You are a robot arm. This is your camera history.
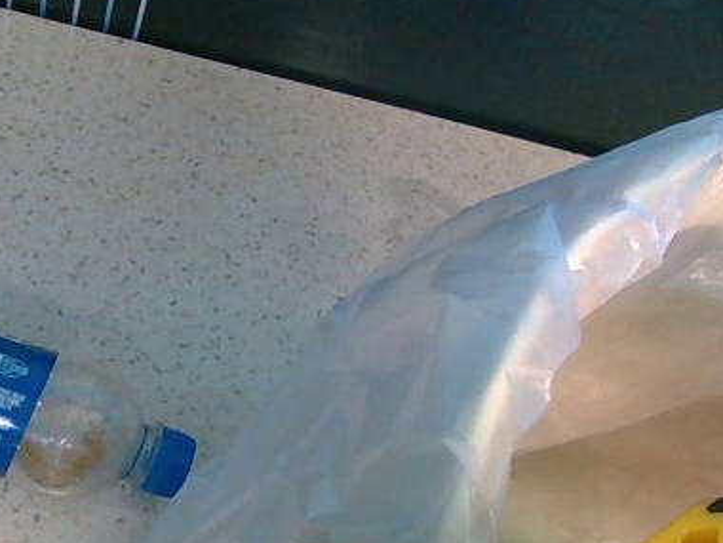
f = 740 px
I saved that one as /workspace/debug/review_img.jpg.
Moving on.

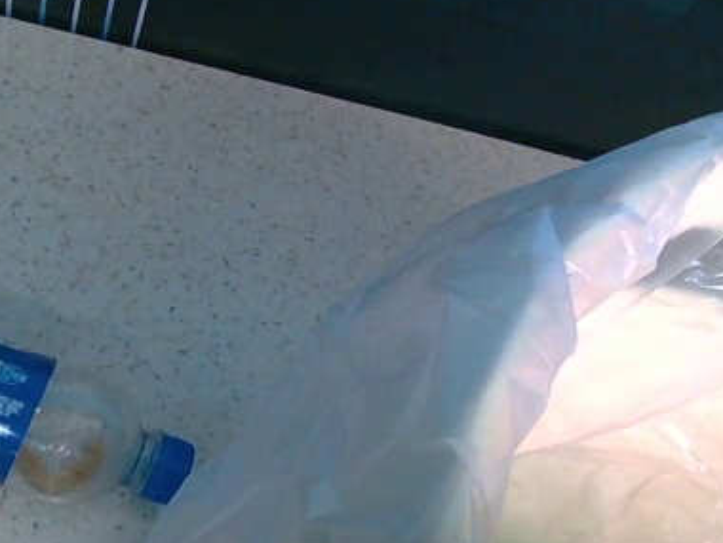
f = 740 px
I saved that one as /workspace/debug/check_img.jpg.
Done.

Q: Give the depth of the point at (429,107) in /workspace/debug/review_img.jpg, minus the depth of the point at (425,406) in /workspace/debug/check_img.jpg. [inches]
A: 18.9
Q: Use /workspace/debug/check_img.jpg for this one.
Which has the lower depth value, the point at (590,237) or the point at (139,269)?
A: point at (590,237)
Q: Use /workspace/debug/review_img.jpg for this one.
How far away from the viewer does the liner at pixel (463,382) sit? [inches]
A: 3.5
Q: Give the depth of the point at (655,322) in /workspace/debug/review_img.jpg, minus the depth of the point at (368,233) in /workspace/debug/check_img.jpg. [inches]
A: -11.7
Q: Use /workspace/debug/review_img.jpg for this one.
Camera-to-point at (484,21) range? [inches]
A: 19.8
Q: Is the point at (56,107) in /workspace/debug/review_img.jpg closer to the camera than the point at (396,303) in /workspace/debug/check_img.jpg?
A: Nope
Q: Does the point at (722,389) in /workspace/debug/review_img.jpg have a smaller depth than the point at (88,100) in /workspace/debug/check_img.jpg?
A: Yep
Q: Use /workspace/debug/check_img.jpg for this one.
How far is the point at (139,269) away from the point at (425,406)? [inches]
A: 13.5
